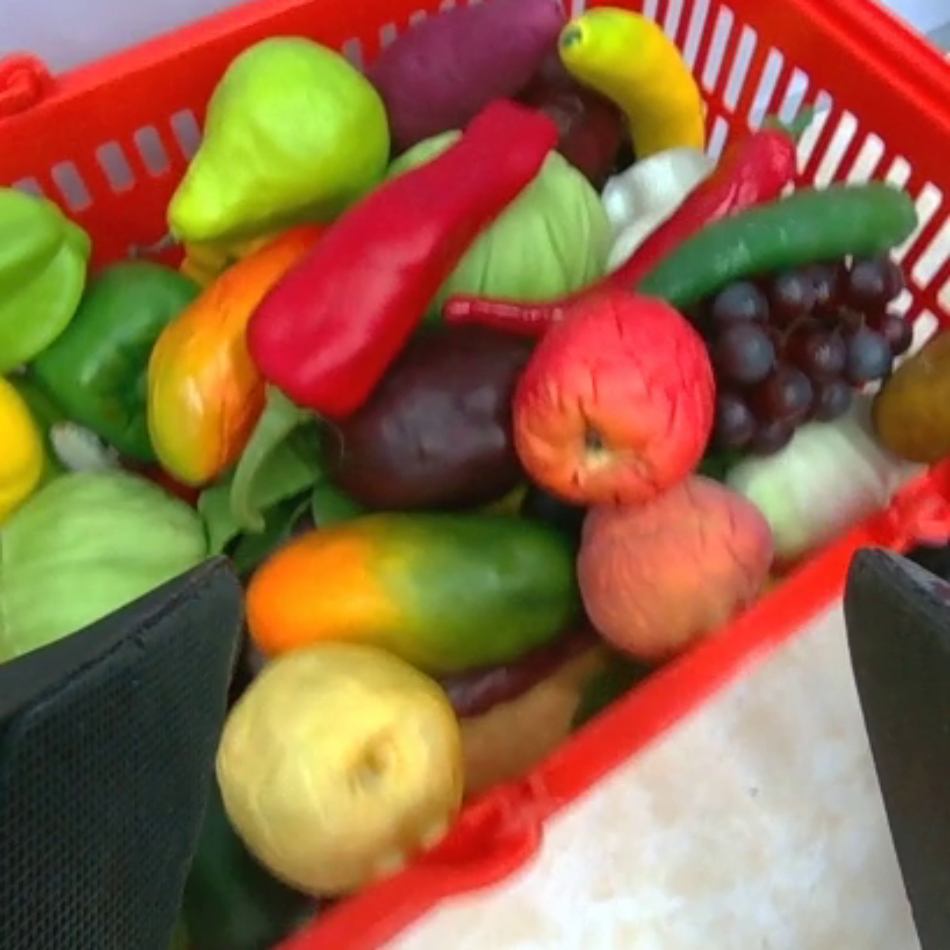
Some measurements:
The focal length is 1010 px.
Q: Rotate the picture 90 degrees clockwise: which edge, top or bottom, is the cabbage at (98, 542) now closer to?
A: top
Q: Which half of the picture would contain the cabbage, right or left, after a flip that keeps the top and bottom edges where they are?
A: right
